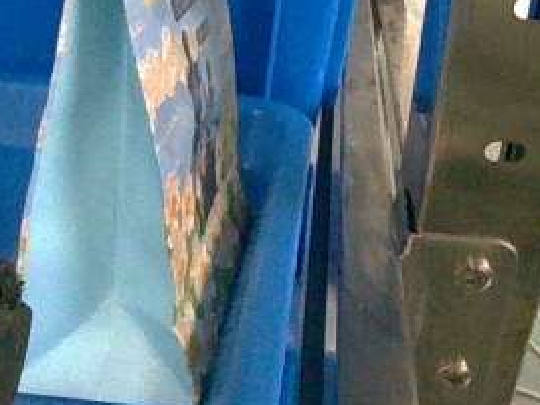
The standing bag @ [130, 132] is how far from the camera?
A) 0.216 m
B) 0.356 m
A)

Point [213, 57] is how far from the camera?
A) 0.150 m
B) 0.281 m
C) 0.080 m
B)

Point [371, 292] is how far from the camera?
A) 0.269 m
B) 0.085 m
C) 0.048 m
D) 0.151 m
A)

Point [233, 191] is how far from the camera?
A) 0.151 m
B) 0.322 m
B)

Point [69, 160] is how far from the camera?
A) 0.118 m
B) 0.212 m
B)

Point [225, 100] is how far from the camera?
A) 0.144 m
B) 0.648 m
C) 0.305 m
C)

